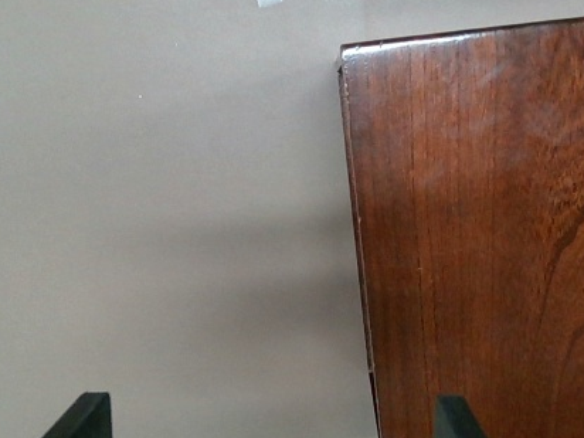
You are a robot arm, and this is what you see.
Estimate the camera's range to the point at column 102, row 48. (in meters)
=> ~0.552 m
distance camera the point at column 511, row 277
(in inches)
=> ~14.5 in
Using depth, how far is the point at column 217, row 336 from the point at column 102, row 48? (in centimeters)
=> ~32.6 cm
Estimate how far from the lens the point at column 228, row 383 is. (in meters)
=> ~0.626 m
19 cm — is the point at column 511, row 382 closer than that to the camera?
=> Nope
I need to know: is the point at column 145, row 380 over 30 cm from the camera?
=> Yep
